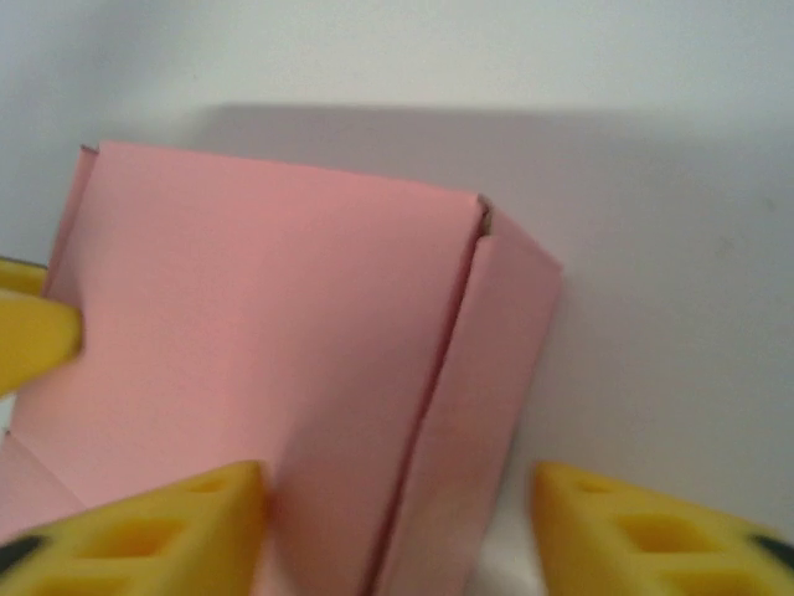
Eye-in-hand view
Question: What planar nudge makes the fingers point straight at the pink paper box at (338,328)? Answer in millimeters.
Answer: 13 to the left, 27 up

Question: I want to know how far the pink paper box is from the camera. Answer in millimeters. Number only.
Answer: 93

